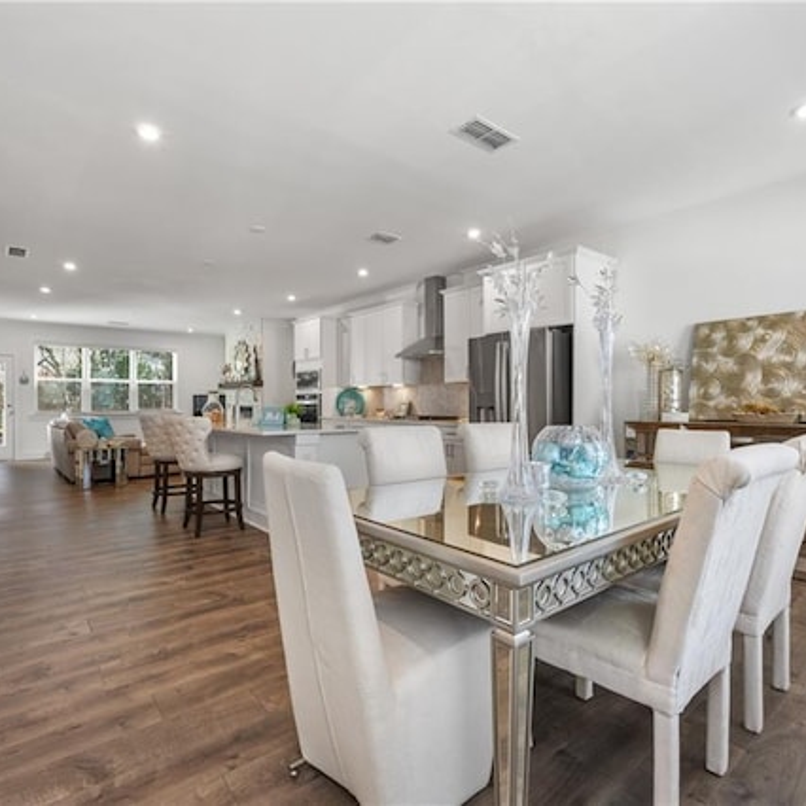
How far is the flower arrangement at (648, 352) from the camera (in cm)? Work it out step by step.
Opposite edges: (630, 354), (671, 354)
True size ≈ 33.5 cm
Apparent size = 671 - 630 = 41 px
Focal length ≈ 500 px
Distance from the camera = focal length × true size / apparent size = 500 × 33.5 / 41 = 408.5 cm
